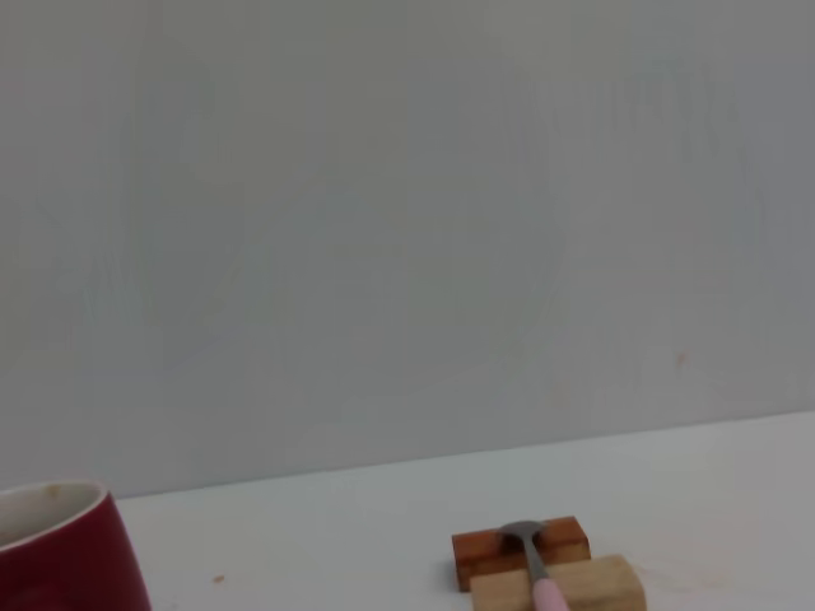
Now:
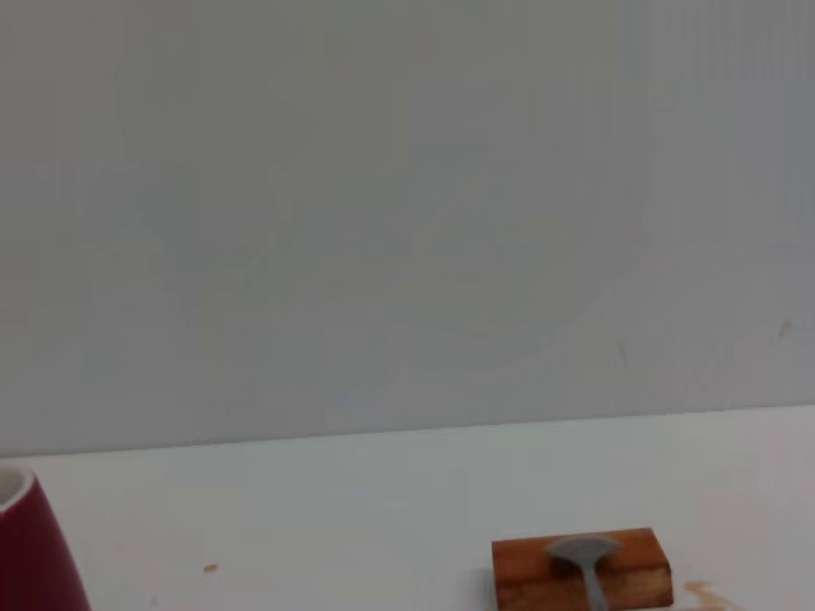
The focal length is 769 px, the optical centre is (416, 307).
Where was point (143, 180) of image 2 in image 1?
[135, 255]
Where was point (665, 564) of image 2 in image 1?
[584, 539]
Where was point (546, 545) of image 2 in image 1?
[494, 532]
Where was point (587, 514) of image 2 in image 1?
[526, 514]
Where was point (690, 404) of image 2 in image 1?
[608, 425]
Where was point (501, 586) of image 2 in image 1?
[460, 564]
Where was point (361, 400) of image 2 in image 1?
[330, 437]
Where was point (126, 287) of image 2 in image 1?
[119, 348]
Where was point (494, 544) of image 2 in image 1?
[453, 536]
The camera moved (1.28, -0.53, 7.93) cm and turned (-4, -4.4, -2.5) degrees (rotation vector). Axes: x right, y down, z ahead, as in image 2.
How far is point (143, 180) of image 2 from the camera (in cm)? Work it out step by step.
In image 1: (135, 255)
Lens distortion: small
With the camera's turn undone = (135, 255) rotated by (4, 4.4, 2.5) degrees = (202, 192)
Disparity in x = 202 − 143 = 59 px
Pixels from centre = 202 − 416 = -214 px
Depth = (focal length × move right − pixels from centre × move ahead) ÷ disparity = (769 × 1.28 − (-214) × 7.93) ÷ 59 = (984.32 − (-1697.02)) ÷ 59 = 2681.34 ÷ 59 = 45.4 cm
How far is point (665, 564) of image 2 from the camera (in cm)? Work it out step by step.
In image 1: (584, 539)
Lens distortion: small
With the camera's turn undone = (584, 539) rotated by (4, 4.4, 2.5) degrees = (634, 494)
Disparity in y = 494 − 564 = -70 px
Pixels from centre = 494 − 307 = 187 px
Depth = (focal length × move down − pixels from centre × move ahead) ÷ disparity = (769 × (-0.53) − 187 × 7.93) ÷ (-70) = (-407.57 − 1482.91) ÷ (-70) = -1890.48 ÷ (-70) = 27.0 cm
